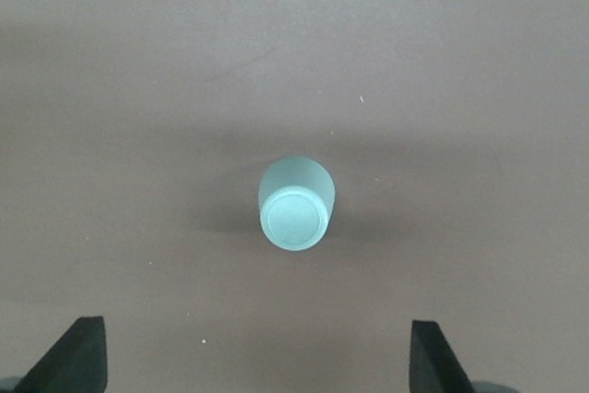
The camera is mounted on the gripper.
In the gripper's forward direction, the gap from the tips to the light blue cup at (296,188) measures 26.7 cm.
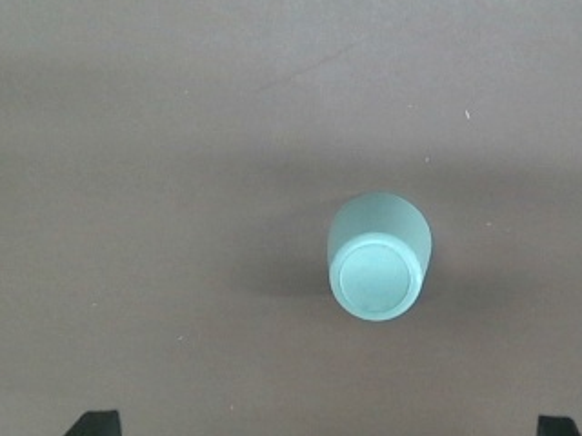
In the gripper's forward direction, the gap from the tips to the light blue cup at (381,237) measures 26.5 cm.
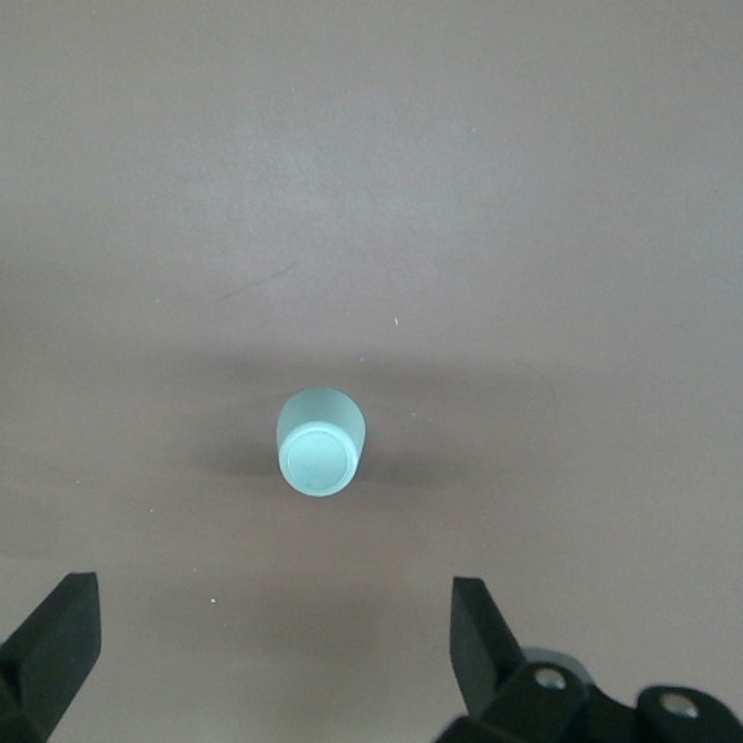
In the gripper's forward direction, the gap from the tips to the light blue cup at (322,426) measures 26.3 cm.
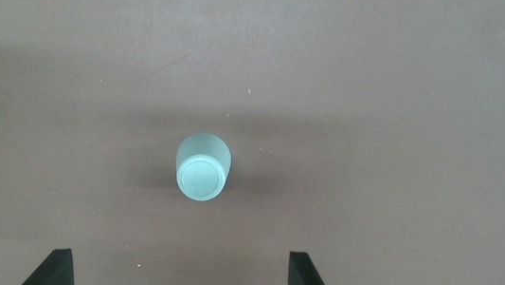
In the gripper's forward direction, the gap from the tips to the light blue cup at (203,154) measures 26.5 cm.
